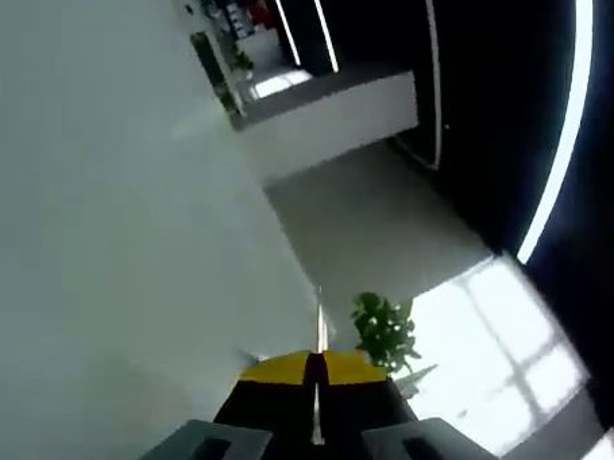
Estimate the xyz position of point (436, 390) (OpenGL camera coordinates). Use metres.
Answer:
(1.081, -1.365, -1.963)

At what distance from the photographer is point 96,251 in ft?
0.388

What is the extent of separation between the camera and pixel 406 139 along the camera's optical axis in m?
3.746

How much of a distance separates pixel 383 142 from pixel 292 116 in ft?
6.212

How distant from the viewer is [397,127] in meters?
3.072

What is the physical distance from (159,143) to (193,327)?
18.6 centimetres

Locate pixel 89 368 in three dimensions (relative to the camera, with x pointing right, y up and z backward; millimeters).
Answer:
(-89, -57, -81)

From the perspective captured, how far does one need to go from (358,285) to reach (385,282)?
0.268 meters

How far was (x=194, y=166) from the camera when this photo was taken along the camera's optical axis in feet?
1.150

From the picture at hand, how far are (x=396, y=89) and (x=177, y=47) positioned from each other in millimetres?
2822

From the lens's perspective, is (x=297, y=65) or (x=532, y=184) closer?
(x=532, y=184)

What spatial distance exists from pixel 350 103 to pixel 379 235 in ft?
4.749

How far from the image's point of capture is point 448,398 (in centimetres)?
188.7

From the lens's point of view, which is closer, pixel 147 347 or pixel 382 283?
pixel 147 347

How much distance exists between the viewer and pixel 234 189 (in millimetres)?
552

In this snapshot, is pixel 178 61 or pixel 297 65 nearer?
pixel 178 61

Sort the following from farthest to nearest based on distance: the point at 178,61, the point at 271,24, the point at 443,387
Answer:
the point at 271,24 → the point at 443,387 → the point at 178,61

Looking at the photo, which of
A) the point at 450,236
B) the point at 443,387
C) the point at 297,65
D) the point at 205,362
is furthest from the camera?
the point at 297,65

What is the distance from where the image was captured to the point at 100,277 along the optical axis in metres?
0.115

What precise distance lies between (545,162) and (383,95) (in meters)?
1.806

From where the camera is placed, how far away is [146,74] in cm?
26.4

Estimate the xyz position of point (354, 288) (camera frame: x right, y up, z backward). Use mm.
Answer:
(463, -573, -2757)

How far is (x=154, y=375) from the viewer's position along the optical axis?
12.1 centimetres
